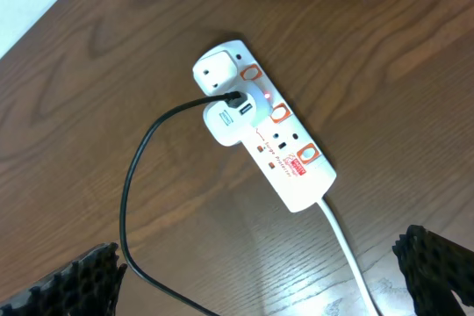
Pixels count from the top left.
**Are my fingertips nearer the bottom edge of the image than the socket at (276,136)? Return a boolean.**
True.

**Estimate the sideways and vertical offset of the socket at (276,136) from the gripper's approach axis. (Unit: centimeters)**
3.0 centimeters to the right, 3.8 centimeters down.

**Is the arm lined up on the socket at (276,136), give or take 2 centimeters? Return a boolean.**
False

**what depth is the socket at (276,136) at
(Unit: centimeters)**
Around 31.2 centimeters.

